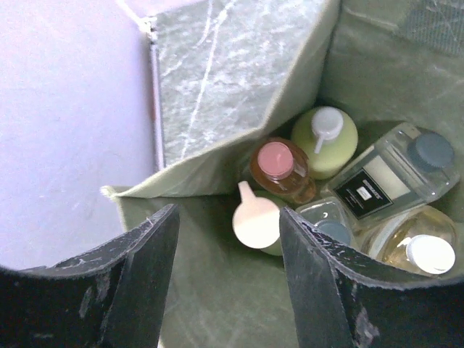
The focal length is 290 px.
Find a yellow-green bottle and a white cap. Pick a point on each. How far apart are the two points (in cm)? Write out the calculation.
Yellow-green bottle: at (326, 137), depth ≈ 27.8 cm
White cap: at (424, 246), depth ≈ 23.3 cm
Offset across the image ≈ 11.8 cm
Depth offset = 27.8 - 23.3 = 4.5 cm
Total distance = √(offset across the image² + depth offset²) = √(11.8² + 4.5²) = 12.6 cm
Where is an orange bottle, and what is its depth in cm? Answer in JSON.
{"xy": [279, 168], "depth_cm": 24.9}
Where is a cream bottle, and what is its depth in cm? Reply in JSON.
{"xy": [257, 223], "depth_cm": 26.6}
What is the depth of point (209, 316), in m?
0.215
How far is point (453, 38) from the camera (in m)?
0.166
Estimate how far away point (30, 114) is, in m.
0.293
